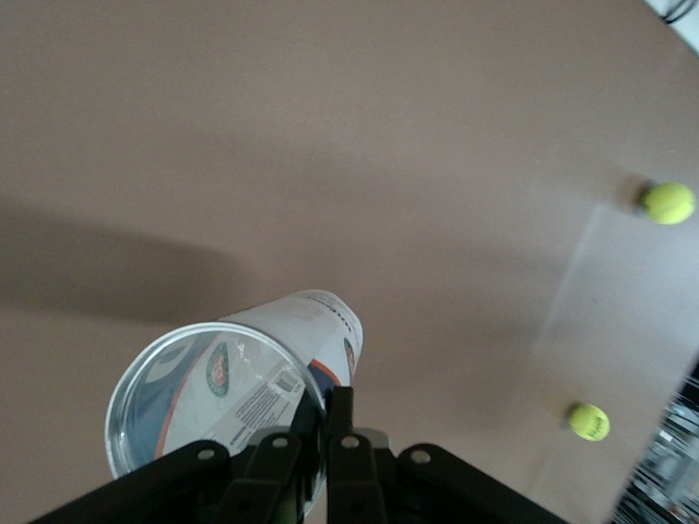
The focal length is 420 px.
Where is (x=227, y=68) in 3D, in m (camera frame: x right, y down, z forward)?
(-0.100, -0.159, 0.338)

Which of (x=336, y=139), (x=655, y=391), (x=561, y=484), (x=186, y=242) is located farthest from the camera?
(x=655, y=391)

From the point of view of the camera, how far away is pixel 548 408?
0.840 metres

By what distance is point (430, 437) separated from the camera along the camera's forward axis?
0.668 meters

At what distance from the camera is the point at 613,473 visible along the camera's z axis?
1.188 meters

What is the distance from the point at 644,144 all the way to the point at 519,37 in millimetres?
356

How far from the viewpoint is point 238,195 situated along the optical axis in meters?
0.380

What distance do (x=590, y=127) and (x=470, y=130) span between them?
9.06 inches

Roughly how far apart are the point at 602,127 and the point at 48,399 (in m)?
0.740

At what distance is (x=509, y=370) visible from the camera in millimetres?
714

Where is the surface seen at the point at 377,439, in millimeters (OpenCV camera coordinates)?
(8, 56, 136)

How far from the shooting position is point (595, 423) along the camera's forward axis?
85.0 cm

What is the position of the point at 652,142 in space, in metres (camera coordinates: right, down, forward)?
(0.491, -0.204, 0.687)

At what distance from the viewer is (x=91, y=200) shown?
32.4 cm

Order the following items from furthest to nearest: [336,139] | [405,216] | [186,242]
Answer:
[405,216], [336,139], [186,242]

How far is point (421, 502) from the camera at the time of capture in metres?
0.106

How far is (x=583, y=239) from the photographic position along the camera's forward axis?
685mm

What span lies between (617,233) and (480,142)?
40.0 cm

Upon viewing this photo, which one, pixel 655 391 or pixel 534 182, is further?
pixel 655 391

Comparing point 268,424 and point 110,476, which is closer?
point 268,424

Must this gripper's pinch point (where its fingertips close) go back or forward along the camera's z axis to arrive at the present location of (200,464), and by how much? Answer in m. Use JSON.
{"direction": "back", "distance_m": 0.056}

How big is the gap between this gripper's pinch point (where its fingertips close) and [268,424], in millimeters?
60

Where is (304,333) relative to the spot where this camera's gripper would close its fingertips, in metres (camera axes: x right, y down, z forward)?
(-0.010, -0.035, 0.009)

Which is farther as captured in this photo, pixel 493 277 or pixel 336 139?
pixel 493 277

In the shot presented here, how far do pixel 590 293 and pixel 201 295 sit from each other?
2.218ft

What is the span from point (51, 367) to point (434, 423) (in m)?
0.514

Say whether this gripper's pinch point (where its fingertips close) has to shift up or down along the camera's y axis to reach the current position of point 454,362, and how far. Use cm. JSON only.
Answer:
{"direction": "down", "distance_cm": 8.1}
